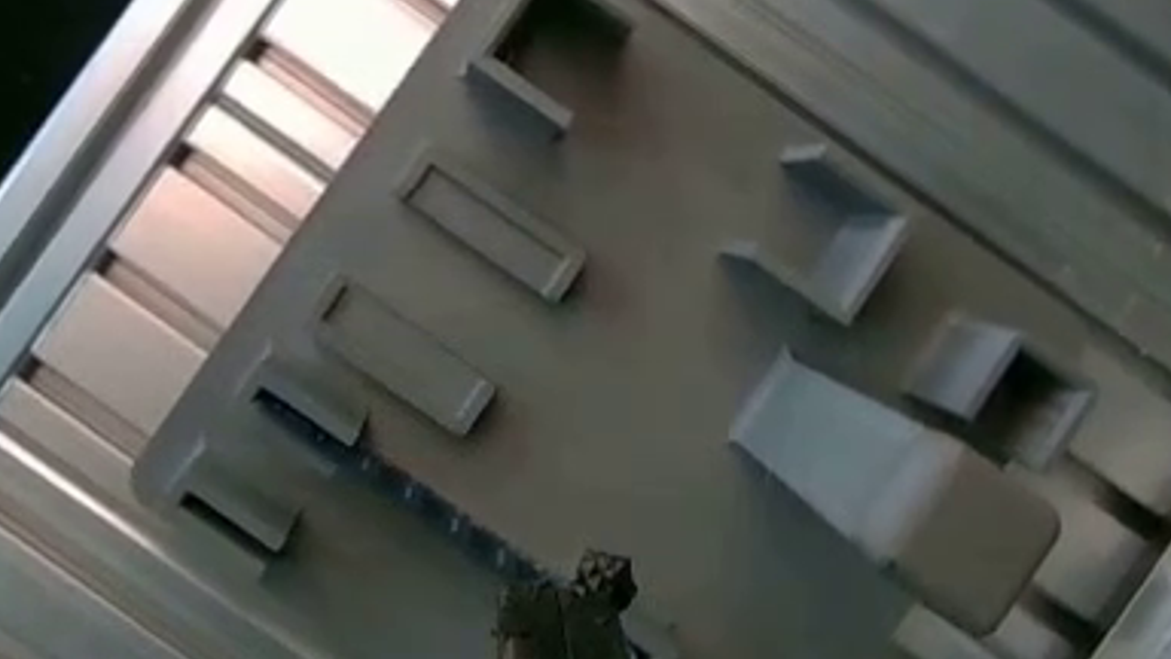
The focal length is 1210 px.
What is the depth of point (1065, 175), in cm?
37.3
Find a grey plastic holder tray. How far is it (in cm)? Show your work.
Pixel: (501, 352)
Edges: (319, 205), (892, 625)
Size in the image = √((892 - 319)² + (625 - 205)²) = 710 px
True size ≈ 21.5 cm
Distance = focal length · true size / size in the image = 1210 · 21.5 / 710 = 36.6 cm
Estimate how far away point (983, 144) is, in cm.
37.3
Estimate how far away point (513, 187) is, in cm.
36.3
